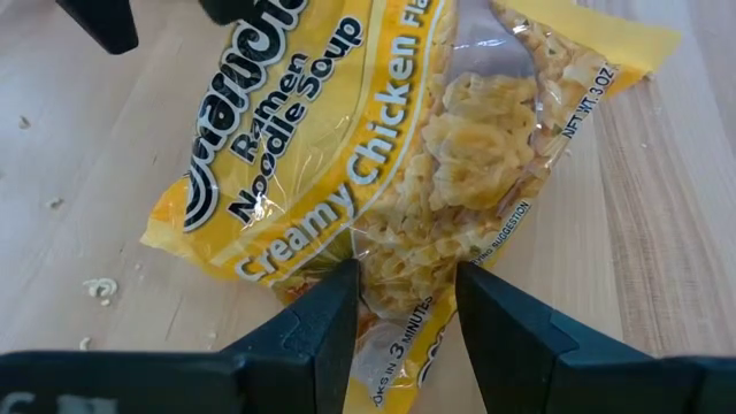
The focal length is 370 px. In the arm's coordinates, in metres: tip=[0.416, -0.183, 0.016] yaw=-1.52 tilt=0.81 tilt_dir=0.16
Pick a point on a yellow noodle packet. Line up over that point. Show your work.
Yellow noodle packet: pixel (374, 156)
Going straight down, the gripper lands at: (405, 275)
Gap right in the picture ≈ -0.006 m
Gap up in the picture ≈ 0.025 m
Picture right, in the arm's axes = (cos(yaw), sin(yaw)) = (cos(-1.52), sin(-1.52)) = (0.051, -0.999)
Picture up, in the arm's axes = (-sin(yaw), cos(yaw)) = (0.999, 0.051)
Move = gap right · picture right + gap up · picture up = -0.006 · (0.051, -0.999) + 0.025 · (0.999, 0.051) = (0.025, 0.007) m
Goal = tip + move = (0.416, -0.183) + (0.025, 0.007) = (0.441, -0.176) m
Distance to move = √(0.025² + 0.007²) = 0.026 m
Already lined up (within 0.02 m)? 0.026 ≥ 0.02, so no
